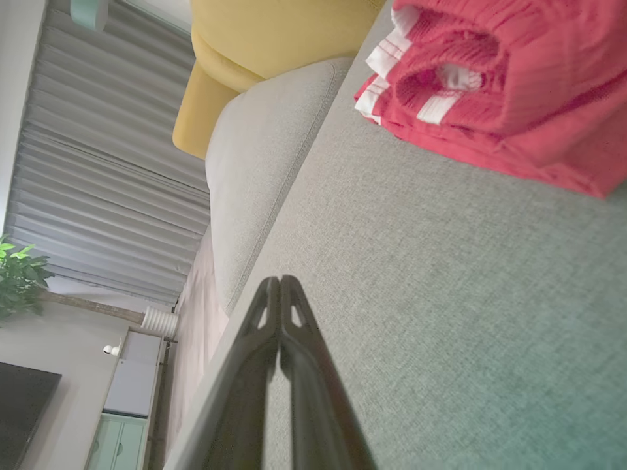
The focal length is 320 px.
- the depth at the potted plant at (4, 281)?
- About 2.50 meters.
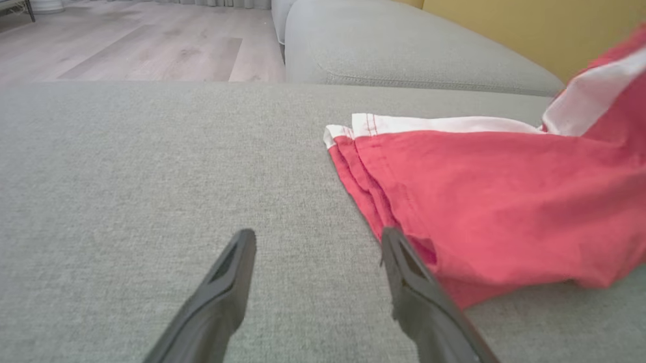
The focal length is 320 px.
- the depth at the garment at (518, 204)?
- About 0.17 meters.
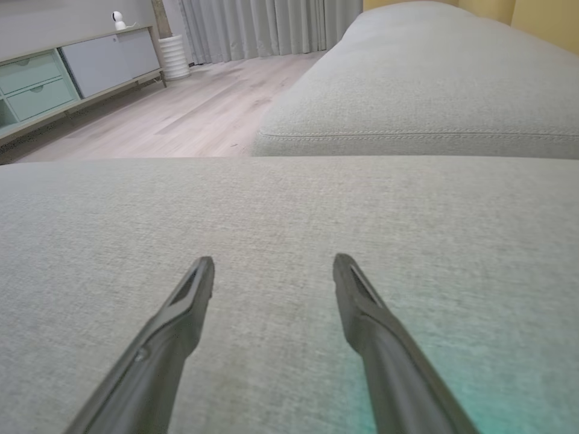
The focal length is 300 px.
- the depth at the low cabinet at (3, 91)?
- About 1.53 meters.
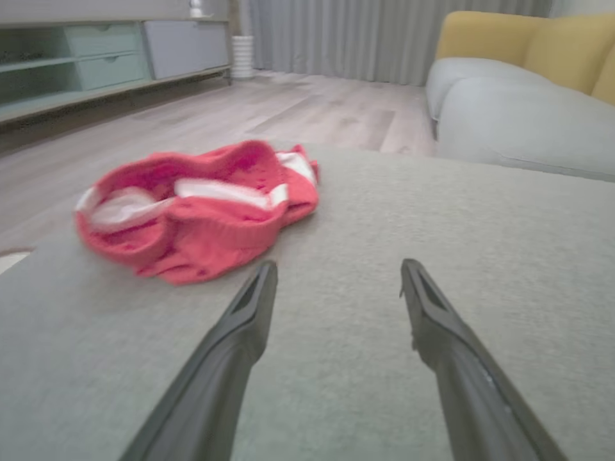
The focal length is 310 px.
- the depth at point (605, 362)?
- About 0.14 meters.
